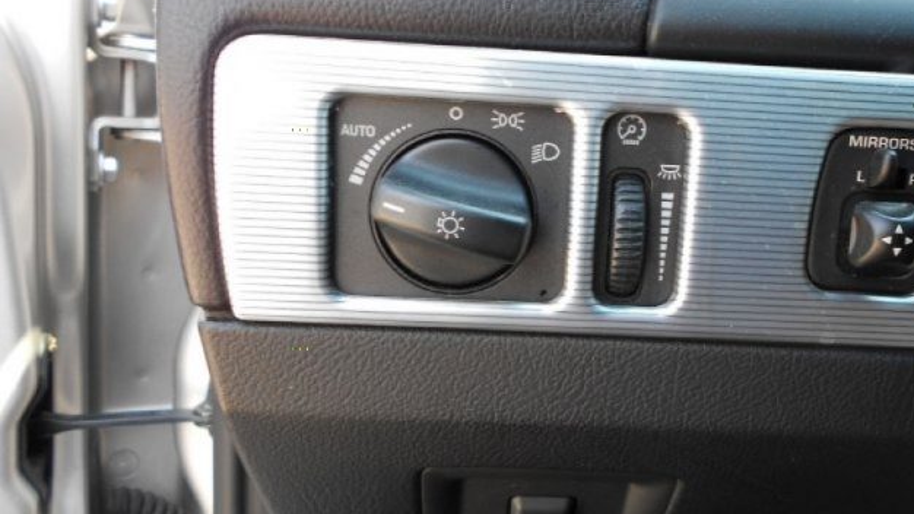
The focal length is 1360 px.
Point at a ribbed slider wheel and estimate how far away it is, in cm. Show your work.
Position in the image: (627, 237)
Endpoints: (622, 297), (631, 174)
Span in the image = √((631 - 622)² + (297 - 174)²) = 123 px
Real span ≈ 5.1 cm
Depth = focal length · real span / span in the image = 1360 · 5.1 / 123 = 56.4 cm
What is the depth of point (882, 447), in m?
0.615
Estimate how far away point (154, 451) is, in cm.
83.7
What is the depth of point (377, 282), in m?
0.563
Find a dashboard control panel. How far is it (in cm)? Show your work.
Position in the image: (498, 200)
Endpoints: (335, 192), (682, 209)
Span in the image = √((682 - 335)² + (209 - 192)²) = 347 px
Real span ≈ 14.2 cm
Depth = focal length · real span / span in the image = 1360 · 14.2 / 347 = 55.7 cm
